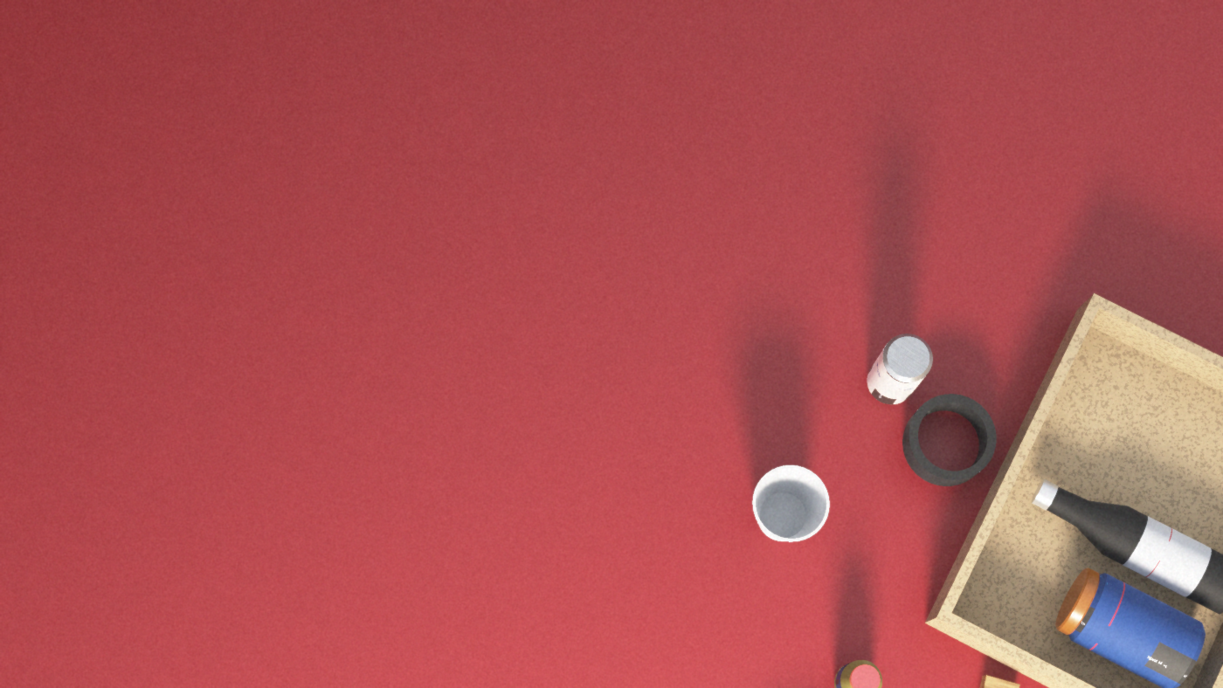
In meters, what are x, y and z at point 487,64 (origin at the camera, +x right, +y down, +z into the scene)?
(-0.145, -0.328, 2.207)

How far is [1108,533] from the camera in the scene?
6.661 ft

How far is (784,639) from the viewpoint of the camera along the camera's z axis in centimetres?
206.2

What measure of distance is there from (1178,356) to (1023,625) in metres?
0.344

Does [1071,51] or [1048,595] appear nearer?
[1048,595]

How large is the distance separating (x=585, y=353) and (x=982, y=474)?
0.464 meters

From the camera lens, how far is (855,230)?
7.098ft

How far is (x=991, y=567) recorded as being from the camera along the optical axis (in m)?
2.076

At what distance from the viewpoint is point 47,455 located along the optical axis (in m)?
2.106

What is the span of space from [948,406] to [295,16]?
34.79 inches

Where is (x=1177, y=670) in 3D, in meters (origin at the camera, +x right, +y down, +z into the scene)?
(0.594, 0.343, 1.979)

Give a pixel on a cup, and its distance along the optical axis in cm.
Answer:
[791, 504], 209.0 cm

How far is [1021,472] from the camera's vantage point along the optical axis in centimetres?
209.9

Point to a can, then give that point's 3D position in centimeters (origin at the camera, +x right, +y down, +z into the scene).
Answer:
(900, 368), at (30.5, 2.6, 199.1)

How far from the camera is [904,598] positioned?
2.072 metres

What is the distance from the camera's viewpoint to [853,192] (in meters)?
2.173

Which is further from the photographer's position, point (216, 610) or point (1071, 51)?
point (1071, 51)

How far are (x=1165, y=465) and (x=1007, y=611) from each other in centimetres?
24.5
